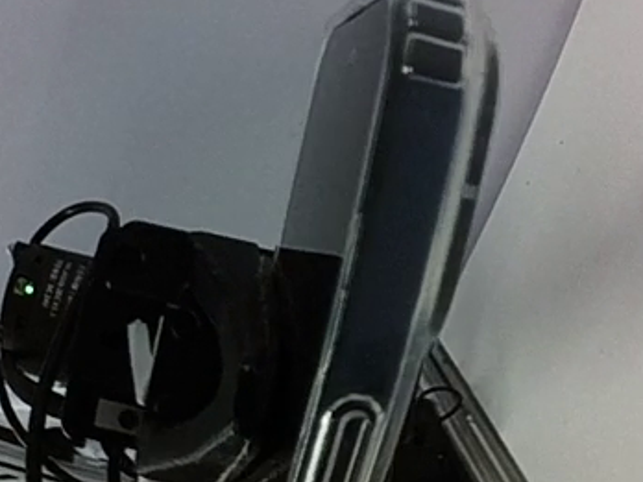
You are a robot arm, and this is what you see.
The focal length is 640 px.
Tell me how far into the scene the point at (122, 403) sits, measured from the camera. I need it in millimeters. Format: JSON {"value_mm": 175}
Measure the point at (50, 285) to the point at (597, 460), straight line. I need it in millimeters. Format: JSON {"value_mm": 394}
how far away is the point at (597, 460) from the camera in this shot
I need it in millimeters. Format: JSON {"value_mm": 425}
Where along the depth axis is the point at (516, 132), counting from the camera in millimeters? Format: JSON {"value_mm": 653}
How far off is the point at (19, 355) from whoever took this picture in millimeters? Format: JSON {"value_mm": 229}
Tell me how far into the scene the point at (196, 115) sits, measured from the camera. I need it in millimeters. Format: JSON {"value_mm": 595}
